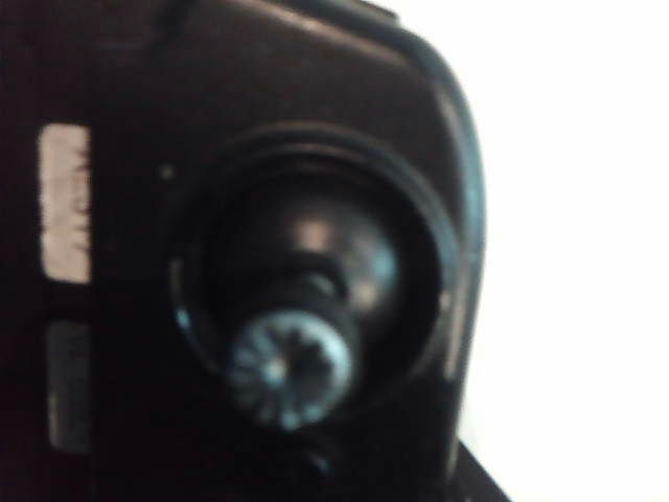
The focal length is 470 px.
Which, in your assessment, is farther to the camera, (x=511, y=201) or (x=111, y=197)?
(x=511, y=201)

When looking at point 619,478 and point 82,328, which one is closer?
point 82,328

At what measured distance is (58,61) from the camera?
5.8 cm

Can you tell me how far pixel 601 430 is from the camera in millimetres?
108

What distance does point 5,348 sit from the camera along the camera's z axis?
0.219 ft

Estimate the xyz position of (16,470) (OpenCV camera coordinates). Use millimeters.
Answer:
(-50, 34, 73)

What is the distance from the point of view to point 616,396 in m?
0.10

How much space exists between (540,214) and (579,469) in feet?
0.21

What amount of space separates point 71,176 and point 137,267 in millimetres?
15

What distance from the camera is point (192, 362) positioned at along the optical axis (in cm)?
6.1

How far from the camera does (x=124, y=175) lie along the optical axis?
59mm

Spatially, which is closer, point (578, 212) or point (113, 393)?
point (113, 393)

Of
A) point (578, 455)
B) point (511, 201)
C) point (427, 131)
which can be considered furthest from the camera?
point (578, 455)

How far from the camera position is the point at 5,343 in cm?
6.6

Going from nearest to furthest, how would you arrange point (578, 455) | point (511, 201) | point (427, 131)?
point (427, 131) → point (511, 201) → point (578, 455)

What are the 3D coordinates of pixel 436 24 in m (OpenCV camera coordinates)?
(0.016, -0.038, 0.080)

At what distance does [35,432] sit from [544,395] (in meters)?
0.10

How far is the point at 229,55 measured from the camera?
5.6 centimetres

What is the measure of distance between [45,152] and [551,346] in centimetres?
9.7

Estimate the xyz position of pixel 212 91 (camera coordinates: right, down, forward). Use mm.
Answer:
(-15, -19, 57)

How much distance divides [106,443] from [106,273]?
0.03 meters

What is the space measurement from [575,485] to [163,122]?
11.9 centimetres

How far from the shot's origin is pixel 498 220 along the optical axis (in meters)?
0.09
